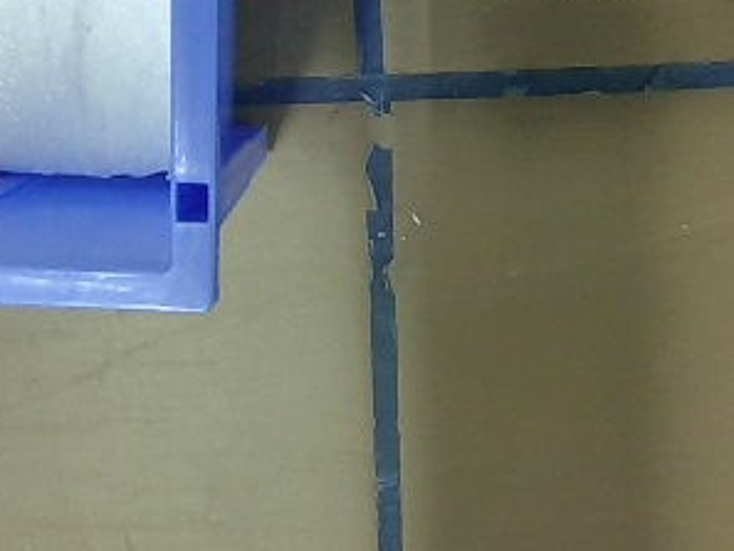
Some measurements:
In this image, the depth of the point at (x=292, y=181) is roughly 17.0 inches.
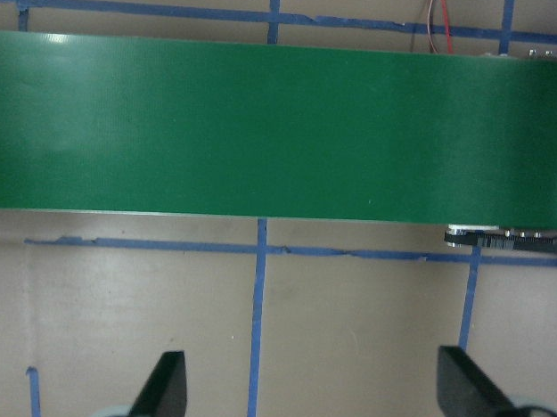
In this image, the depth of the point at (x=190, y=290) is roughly 17.9 inches.
